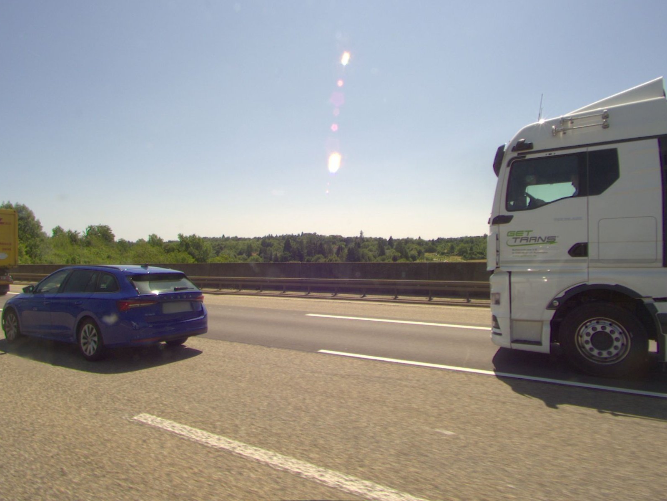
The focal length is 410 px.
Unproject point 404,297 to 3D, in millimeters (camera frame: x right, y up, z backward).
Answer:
(2715, -1721, -15870)

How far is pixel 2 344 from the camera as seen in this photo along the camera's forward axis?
24.0ft

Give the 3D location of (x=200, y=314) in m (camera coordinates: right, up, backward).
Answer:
(-2.16, -0.99, -6.54)

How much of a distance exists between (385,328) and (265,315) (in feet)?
12.7

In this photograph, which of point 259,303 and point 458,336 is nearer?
point 458,336

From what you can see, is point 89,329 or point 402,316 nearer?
point 89,329

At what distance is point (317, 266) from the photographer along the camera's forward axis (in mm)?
18658

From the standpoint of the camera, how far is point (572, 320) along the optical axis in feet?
20.4

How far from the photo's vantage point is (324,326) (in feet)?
31.9

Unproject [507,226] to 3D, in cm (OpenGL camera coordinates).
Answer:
(258, 35, -620)

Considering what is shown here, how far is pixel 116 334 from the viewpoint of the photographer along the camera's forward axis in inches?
229

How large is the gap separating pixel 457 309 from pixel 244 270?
11506mm

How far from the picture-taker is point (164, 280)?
6264 millimetres

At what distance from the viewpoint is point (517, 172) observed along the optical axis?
20.3ft

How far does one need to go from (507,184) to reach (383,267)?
35.9 feet

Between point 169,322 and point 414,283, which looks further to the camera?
point 414,283

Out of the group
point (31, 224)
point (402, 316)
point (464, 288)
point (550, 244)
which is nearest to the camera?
point (550, 244)

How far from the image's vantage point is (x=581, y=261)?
568 cm

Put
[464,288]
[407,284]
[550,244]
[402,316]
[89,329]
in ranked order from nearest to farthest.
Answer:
[550,244], [89,329], [402,316], [464,288], [407,284]

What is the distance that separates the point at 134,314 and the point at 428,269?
1230 cm

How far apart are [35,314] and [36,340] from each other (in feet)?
3.35

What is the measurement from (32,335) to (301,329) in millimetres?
5231

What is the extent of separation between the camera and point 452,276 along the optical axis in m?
15.7
